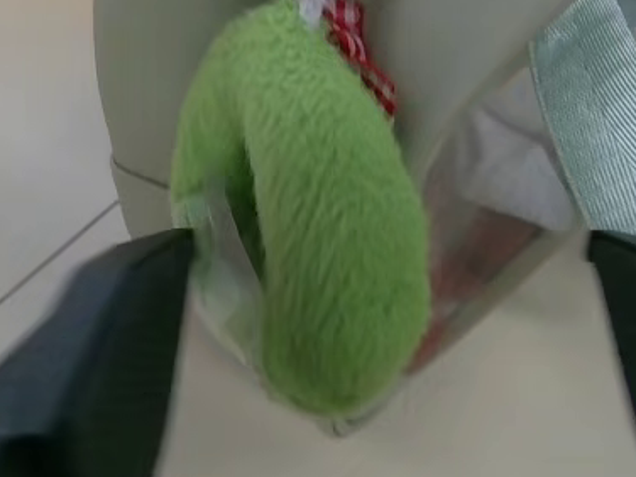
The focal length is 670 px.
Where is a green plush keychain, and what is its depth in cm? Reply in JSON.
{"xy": [283, 127], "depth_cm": 8.7}
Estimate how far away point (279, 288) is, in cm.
8.8
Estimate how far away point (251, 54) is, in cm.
9.4
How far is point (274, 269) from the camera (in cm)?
8.8
